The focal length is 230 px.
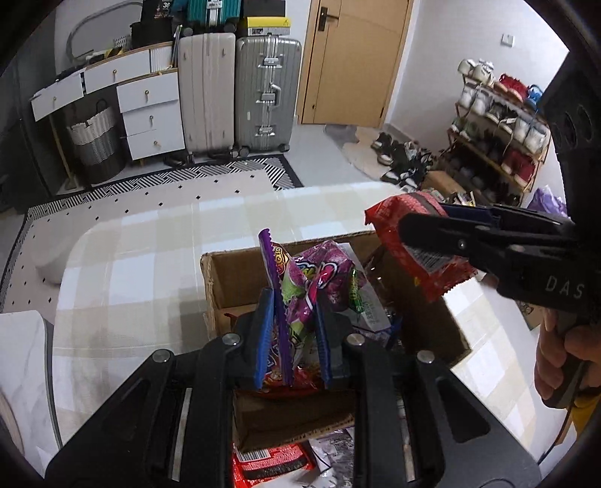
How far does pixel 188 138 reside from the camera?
135.4cm

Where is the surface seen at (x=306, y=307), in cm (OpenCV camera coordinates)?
(0.5, 3.6, 11.7)

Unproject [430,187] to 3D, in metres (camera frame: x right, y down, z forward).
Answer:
(1.129, -0.425, 1.681)

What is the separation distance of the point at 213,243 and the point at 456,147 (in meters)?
2.363

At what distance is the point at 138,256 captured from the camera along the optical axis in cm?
37.7

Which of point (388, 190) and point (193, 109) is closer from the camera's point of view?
point (388, 190)

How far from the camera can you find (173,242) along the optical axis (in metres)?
0.413

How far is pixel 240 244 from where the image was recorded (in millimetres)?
437

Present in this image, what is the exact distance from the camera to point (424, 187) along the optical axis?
173.2 cm

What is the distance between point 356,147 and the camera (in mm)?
2109

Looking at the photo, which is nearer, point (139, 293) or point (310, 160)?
point (139, 293)

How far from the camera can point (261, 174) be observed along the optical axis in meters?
1.546

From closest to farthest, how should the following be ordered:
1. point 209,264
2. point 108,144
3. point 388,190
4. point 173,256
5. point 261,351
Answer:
1. point 261,351
2. point 209,264
3. point 173,256
4. point 388,190
5. point 108,144

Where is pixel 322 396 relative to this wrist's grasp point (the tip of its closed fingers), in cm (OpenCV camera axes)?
(3.4, 17.4, 12.0)

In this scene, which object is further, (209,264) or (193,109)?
(193,109)

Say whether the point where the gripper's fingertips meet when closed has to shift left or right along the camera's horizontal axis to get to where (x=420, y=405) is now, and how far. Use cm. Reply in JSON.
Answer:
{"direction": "right", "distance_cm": 3.8}

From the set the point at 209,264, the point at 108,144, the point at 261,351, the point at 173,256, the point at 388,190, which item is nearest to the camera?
the point at 261,351

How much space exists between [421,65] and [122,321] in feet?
11.531

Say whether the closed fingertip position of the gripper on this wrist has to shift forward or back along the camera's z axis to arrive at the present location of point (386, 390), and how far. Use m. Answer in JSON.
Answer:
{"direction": "back", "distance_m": 0.079}

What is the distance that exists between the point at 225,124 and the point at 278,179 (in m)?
0.538

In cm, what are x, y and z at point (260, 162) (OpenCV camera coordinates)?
(-27.0, -56.7, 165.6)

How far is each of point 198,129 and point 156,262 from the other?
1296 mm

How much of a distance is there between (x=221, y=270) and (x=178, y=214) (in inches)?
10.83

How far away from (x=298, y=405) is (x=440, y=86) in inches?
122.66

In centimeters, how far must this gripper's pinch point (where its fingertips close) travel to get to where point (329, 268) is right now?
2.7

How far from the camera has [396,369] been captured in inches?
2.54

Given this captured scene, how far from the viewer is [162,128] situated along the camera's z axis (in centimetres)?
126.0
